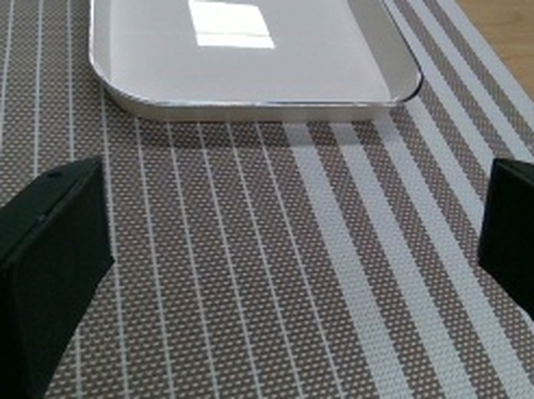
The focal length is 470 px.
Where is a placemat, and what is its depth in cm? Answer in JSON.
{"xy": [296, 300], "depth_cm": 16.1}
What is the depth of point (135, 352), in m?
0.141
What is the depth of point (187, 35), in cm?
23.2
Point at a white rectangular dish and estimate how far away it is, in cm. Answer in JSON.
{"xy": [246, 31], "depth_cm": 24.4}
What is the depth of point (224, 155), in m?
0.193
